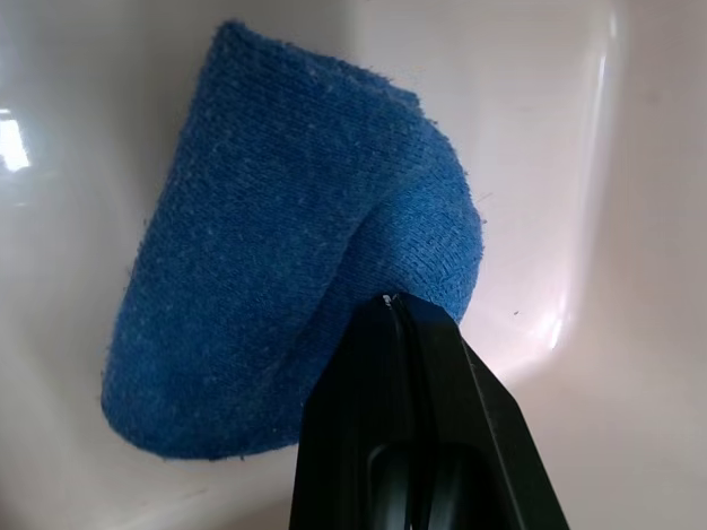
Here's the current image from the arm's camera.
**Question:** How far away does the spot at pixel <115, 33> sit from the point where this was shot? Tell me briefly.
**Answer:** Around 82 mm.

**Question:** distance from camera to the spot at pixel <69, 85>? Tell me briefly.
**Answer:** The camera is 83 mm from the spot at pixel <69, 85>.

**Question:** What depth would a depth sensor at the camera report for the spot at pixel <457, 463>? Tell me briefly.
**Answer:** I'd estimate 58 mm.

